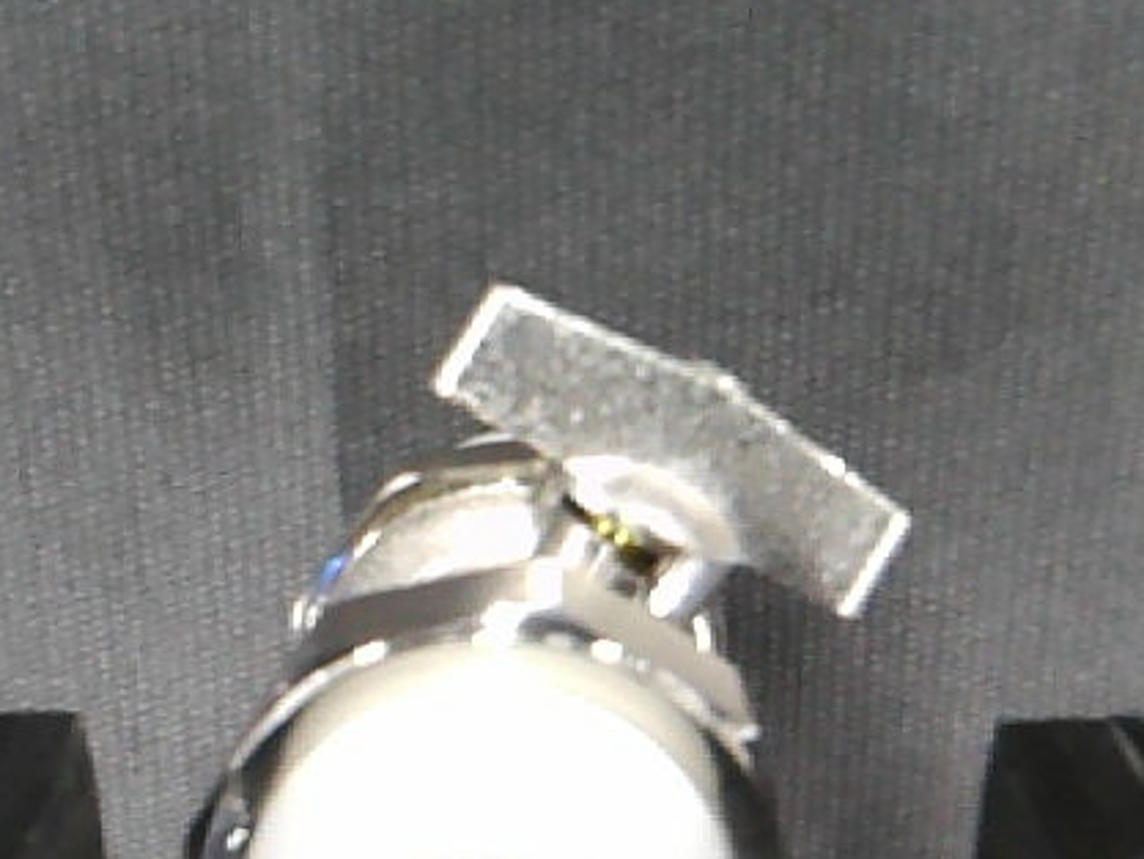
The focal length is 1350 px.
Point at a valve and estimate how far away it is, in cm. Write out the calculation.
Location: (541, 739)
Endpoints: (278, 697), (776, 820)
Size in pixels = sqrt((776 - 278)^2 + (820 - 697)^2) = 513 px
True size: about 4.0 cm
Distance = focal length * true size / size in pixels = 1350 * 4.0 / 513 = 10.5 cm
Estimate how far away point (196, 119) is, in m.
0.17
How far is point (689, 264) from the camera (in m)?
0.17
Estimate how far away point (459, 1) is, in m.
0.16
